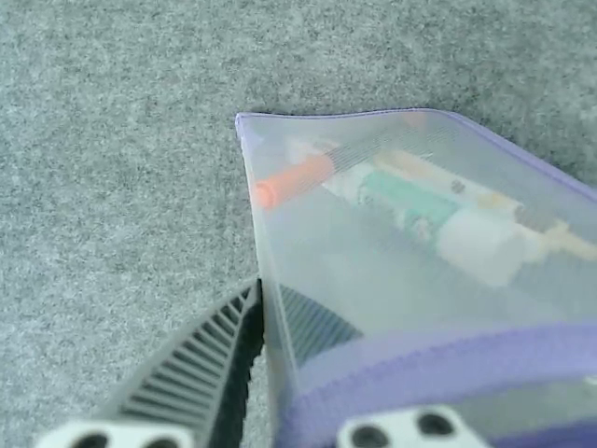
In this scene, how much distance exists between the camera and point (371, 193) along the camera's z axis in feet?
0.701

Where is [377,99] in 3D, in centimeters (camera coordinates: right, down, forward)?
(5.0, -7.8, 26.4)

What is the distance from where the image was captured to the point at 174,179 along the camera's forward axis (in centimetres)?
26.7

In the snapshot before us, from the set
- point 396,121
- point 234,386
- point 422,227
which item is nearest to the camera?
point 234,386

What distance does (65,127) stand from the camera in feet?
0.893

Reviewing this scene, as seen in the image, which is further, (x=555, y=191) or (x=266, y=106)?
(x=266, y=106)

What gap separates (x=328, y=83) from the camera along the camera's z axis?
266 millimetres

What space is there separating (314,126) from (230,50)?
7.5 centimetres

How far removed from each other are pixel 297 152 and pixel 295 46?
8.1 cm

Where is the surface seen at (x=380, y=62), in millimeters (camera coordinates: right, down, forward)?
(52, -102, 265)

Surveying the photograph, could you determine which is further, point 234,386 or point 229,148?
point 229,148

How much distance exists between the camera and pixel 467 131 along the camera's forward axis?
0.843 feet

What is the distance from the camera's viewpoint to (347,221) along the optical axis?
7.81 inches

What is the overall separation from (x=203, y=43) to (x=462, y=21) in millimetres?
163

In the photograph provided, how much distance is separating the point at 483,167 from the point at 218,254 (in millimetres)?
161

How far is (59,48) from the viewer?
0.275 m

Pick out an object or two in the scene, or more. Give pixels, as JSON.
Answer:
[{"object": "pouch", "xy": [401, 253]}]

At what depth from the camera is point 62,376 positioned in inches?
10.43
